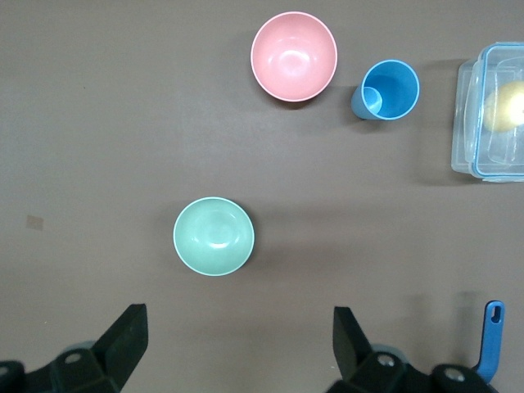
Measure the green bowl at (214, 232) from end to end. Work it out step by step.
True size ≈ 13.5 cm
Edge pixels: (173, 236), (254, 236)
Size in the image = 254 − 173 = 81 px
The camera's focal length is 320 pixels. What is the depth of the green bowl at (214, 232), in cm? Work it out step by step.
Depth = focal length × true size ÷ size in the image = 320 × 13.5 ÷ 81 = 53.3 cm
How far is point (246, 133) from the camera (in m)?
0.55
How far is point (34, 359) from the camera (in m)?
0.60
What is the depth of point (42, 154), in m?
0.56
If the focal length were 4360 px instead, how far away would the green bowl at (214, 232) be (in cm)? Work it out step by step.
Depth = focal length × true size ÷ size in the image = 4360 × 13.5 ÷ 81 = 726.7 cm
